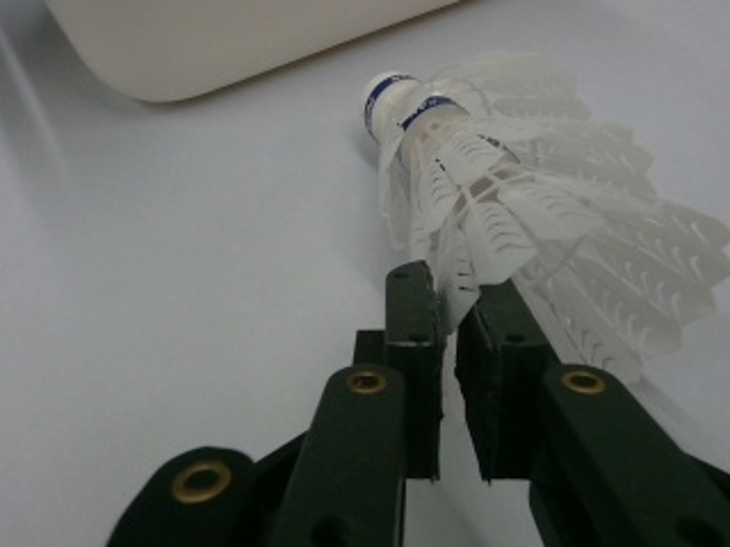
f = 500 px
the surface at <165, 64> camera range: 19 centimetres
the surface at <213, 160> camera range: 19 centimetres
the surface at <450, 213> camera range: 10 centimetres
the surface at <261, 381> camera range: 13 centimetres
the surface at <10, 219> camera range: 18 centimetres
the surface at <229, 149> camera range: 19 centimetres
